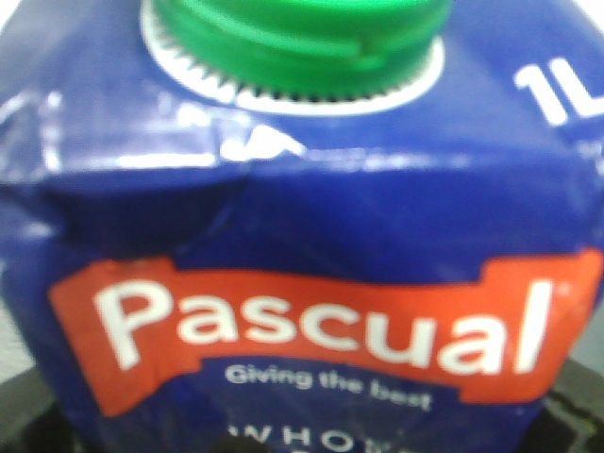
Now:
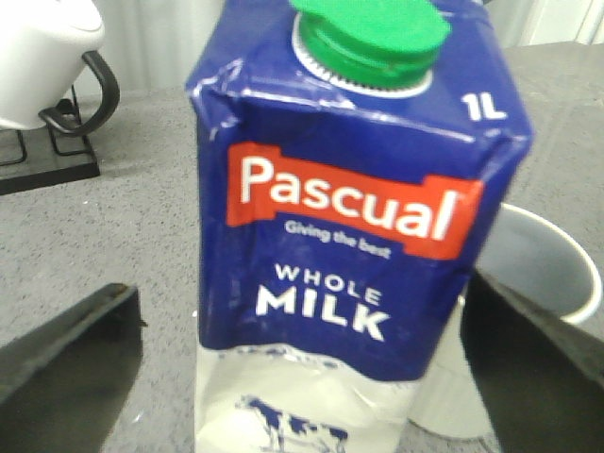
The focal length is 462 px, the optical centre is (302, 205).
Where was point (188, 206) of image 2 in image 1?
hidden
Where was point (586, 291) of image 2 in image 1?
out of view
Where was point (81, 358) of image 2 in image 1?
on the gripper
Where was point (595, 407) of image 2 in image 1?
out of view
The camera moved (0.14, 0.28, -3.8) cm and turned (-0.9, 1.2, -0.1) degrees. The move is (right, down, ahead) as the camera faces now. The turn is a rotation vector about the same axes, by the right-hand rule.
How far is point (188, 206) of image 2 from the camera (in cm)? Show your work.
In image 1: hidden, so can't triangulate
Estimated depth ≈ 36.9 cm
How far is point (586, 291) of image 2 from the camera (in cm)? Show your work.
In image 1: out of view, so can't triangulate
Estimated depth ≈ 19.7 cm
